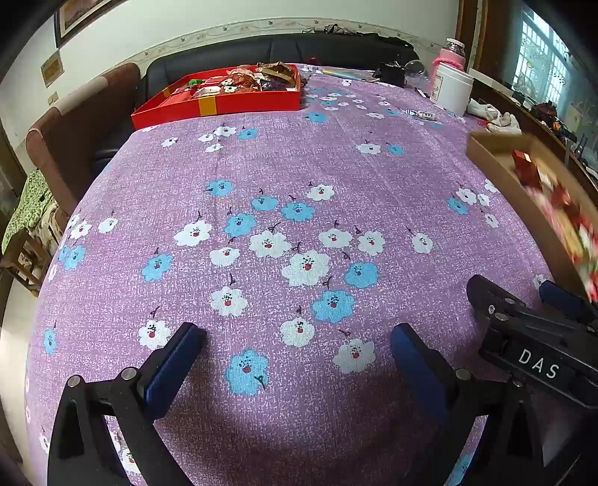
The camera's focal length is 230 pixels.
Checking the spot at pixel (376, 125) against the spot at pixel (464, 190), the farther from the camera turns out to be the spot at pixel (376, 125).
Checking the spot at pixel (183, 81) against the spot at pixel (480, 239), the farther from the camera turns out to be the spot at pixel (183, 81).
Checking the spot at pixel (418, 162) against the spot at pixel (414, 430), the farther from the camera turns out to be the spot at pixel (418, 162).
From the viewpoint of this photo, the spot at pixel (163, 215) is 15.8 centimetres away.
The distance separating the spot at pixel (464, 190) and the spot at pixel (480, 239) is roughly 6.5 centimetres.
